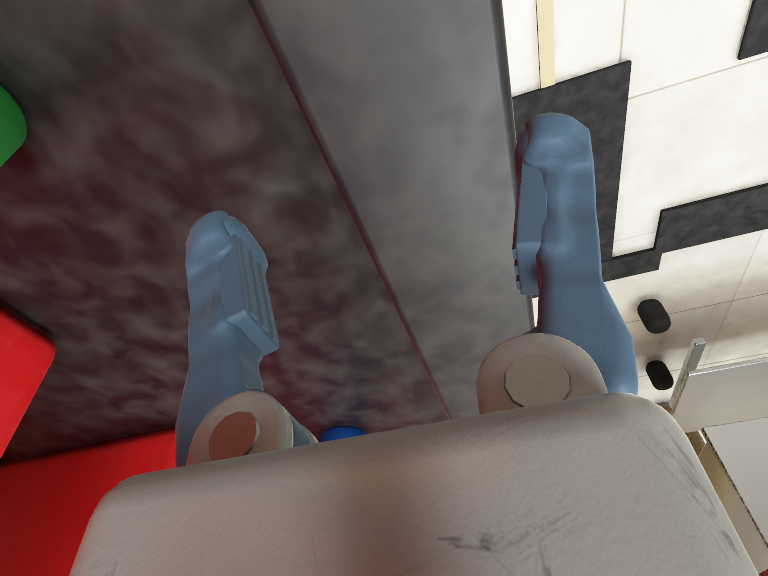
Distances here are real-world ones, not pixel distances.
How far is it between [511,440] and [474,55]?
0.916ft

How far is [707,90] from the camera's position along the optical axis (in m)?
1.30

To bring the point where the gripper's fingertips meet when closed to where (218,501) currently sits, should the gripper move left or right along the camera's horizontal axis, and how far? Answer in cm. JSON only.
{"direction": "left", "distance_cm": 1.8}

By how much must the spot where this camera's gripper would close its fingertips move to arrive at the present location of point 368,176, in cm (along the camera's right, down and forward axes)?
(-1.0, -5.9, 21.2)

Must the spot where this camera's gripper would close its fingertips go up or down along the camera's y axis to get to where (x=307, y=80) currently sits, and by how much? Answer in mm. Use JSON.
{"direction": "up", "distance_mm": 106}

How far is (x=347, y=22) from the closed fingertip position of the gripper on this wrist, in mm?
187

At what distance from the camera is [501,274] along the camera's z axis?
42.0 cm

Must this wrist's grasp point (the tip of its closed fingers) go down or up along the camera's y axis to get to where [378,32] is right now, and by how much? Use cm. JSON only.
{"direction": "up", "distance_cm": 12.6}

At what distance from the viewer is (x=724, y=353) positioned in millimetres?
2406

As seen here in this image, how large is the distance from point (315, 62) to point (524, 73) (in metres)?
1.16

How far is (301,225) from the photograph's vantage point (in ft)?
1.41

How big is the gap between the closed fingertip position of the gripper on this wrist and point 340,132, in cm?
20.4

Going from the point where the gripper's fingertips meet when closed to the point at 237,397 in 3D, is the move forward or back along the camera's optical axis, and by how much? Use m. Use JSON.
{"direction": "back", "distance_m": 0.041}

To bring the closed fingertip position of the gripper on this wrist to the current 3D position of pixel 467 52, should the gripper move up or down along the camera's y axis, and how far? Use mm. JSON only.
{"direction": "up", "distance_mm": 120}

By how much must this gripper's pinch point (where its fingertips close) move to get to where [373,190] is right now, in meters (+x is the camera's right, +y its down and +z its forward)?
(-0.006, -0.051, 0.221)

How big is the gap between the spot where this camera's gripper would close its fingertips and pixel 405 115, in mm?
200

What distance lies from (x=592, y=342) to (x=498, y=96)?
10.41 inches

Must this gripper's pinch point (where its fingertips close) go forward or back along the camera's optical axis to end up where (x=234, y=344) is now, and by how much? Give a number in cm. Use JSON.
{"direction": "back", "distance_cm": 2.7}

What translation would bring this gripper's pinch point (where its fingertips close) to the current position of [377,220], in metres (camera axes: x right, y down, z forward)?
(-0.004, -0.031, 0.244)

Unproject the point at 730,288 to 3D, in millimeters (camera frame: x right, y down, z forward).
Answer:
(1566, 2, 1990)
